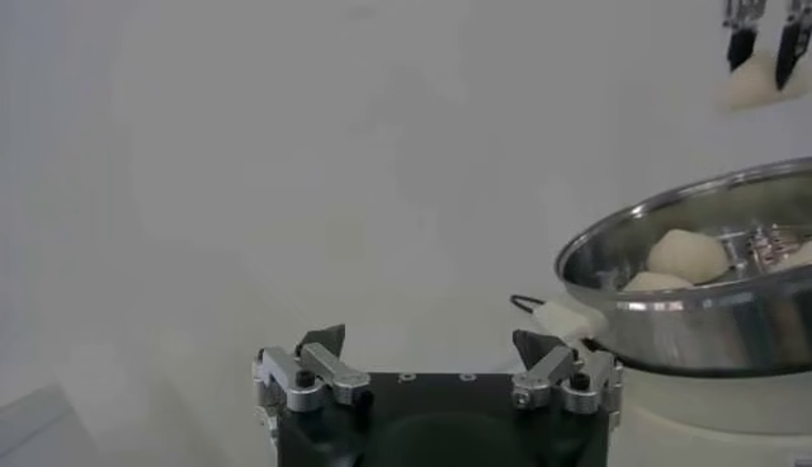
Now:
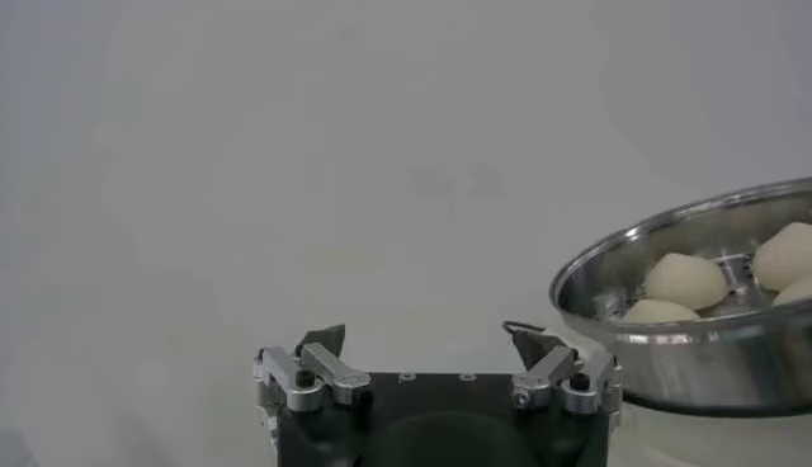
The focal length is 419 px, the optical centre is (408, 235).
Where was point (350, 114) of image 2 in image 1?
[365, 92]
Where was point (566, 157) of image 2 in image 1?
[575, 137]
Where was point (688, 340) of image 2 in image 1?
[683, 307]
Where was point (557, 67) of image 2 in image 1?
[569, 47]
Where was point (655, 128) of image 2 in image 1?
[665, 109]
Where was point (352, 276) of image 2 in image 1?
[364, 250]
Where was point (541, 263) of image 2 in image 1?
[548, 240]
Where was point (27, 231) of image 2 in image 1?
[57, 203]
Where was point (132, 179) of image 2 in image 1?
[155, 154]
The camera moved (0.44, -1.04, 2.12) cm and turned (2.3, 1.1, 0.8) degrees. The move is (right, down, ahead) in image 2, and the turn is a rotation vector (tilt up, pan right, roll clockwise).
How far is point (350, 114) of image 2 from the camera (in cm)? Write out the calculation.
Same point in image 1: (365, 92)
Lens distortion: small
Without the rotation = (365, 92) rotated by (-2.3, -1.1, -0.8) degrees = (356, 111)
Parallax in x = 356 - 350 = 6 px, too small to triangulate
Depth ~ 61.1 cm
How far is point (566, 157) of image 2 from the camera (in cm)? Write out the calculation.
Same point in image 1: (575, 137)
Lens distortion: small
Without the rotation = (575, 137) rotated by (-2.3, -1.1, -0.8) degrees = (563, 153)
Parallax in y = 153 - 157 = -4 px, too small to triangulate
Depth ~ 65.0 cm
